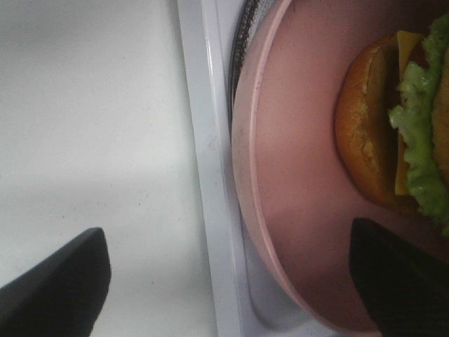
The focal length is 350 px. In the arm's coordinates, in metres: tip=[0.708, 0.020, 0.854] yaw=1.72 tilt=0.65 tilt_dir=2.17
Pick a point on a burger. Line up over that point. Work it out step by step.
Burger: at (385, 144)
Spot straight below the gripper: (128, 198)
Offset right in the image ≈ 0.107 m
Offset up in the image ≈ 0.032 m
Image right, in the arm's axes = (cos(yaw), sin(yaw)) = (cos(1.72), sin(1.72)) = (-0.149, 0.989)
Image up, in the arm's axes = (-sin(yaw), cos(yaw)) = (-0.989, -0.149)
Move = offset right · image right + offset up · image up = 0.107 · (-0.149, 0.989) + 0.032 · (-0.989, -0.149) = (-0.048, 0.101) m
Target = tip + move = (0.708, 0.020) + (-0.048, 0.101) = (0.660, 0.121) m
Length of the move = √((-0.048)² + 0.101²) = 0.112 m
Lined up to begin with (within 0.02 m)? 0.112 ≥ 0.02, so no
